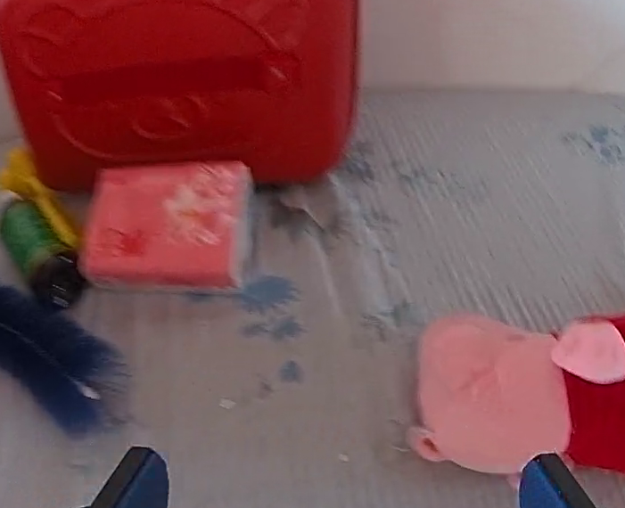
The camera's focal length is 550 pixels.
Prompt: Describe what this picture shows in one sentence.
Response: A gripper's two blue-and-black fingertips reach over a pale, blue-patterned surface holding a red case, a small pinkish box, a green and black cylindrical item, something yellow, a fluffy dark blue object and a pink and red plush toy.

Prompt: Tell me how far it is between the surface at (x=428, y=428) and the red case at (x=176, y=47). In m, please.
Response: ~0.316 m.

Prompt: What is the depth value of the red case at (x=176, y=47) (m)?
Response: ~0.381 m.

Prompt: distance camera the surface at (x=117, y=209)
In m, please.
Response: ~0.388 m.

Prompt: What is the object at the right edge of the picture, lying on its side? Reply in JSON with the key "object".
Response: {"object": "pink and red plush toy"}

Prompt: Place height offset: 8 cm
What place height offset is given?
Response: 8 cm

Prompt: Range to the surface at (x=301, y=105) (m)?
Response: ~0.421 m.

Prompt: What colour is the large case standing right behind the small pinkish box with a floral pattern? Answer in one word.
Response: Red

